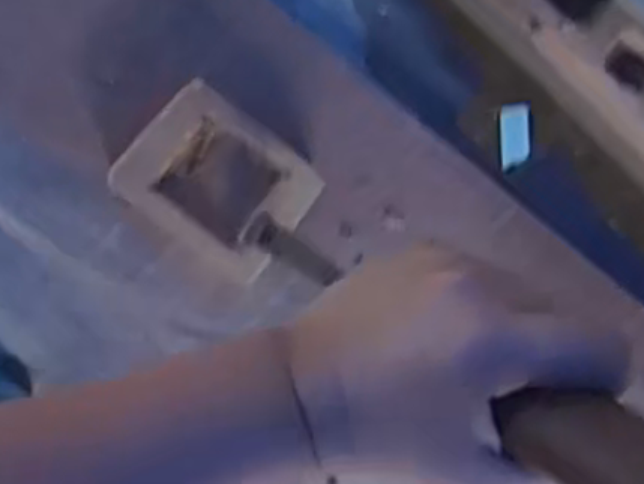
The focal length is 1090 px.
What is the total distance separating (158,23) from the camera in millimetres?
515

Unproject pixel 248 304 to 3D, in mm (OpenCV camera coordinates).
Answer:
(-37, 31, 540)

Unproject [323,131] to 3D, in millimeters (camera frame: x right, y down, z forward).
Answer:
(0, -55, 547)

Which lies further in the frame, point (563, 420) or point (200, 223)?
point (200, 223)

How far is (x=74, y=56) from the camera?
503 mm

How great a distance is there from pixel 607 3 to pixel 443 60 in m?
0.085

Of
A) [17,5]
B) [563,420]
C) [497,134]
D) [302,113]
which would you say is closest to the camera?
[563,420]

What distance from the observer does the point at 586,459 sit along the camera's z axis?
331 mm

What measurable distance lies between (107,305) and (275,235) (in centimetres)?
9.5

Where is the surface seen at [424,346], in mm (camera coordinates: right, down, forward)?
(32, 33, 347)

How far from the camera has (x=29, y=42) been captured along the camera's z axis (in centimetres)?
49.7

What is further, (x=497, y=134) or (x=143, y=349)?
(x=497, y=134)

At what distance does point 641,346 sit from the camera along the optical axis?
586 millimetres

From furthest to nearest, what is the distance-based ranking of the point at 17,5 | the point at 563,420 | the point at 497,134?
the point at 497,134 → the point at 17,5 → the point at 563,420

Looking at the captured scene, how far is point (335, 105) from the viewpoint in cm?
54.8

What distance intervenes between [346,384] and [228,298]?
0.191 metres

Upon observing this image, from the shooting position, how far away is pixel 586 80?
0.582 metres

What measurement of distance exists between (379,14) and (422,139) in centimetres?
6.7

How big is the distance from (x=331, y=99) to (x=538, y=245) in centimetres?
12.9

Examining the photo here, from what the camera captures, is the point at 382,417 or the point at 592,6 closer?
the point at 382,417

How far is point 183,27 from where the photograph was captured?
20.47 inches

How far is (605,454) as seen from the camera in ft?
1.082

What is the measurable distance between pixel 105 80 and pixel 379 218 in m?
0.151
